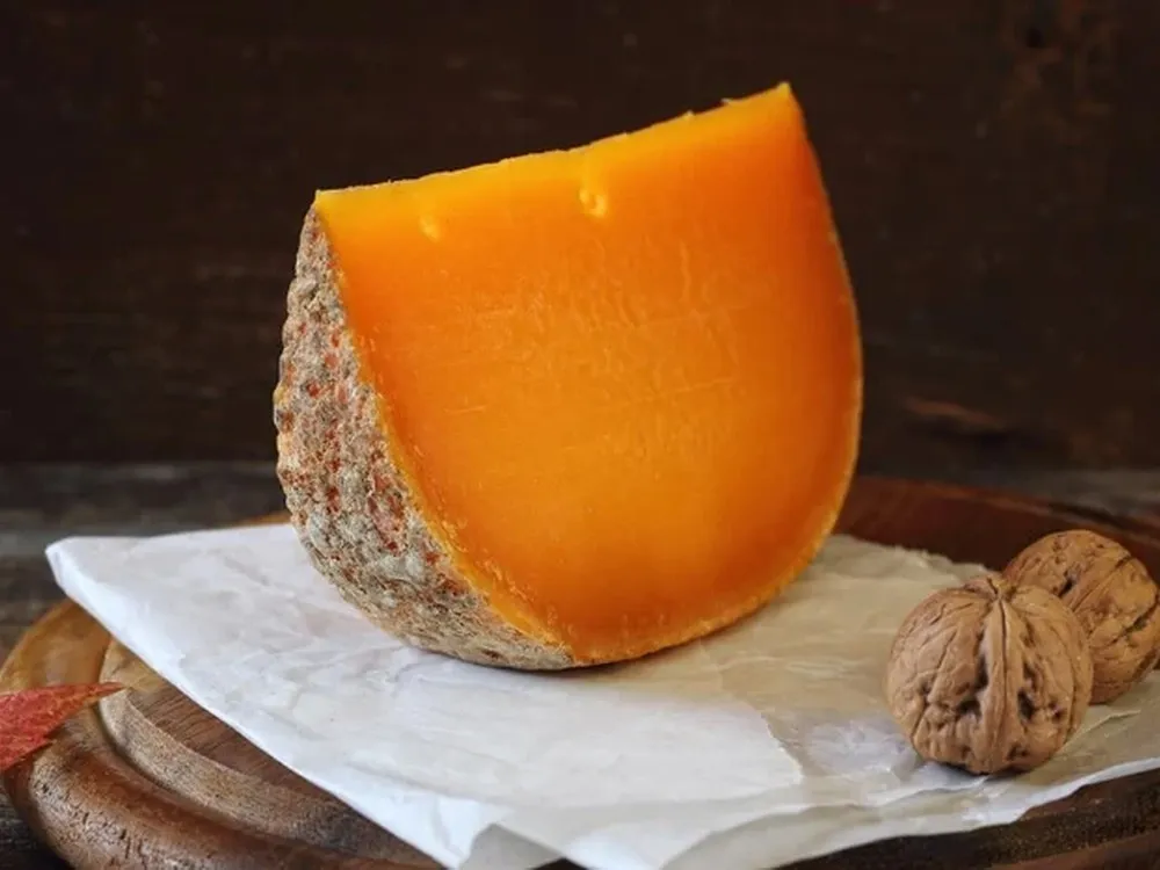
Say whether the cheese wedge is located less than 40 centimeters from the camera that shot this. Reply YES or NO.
NO
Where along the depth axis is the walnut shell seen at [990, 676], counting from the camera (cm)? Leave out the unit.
42.8
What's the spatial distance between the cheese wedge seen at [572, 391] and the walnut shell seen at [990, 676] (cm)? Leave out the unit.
10.5
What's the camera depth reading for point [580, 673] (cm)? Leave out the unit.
48.3
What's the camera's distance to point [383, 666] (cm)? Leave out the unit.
48.5
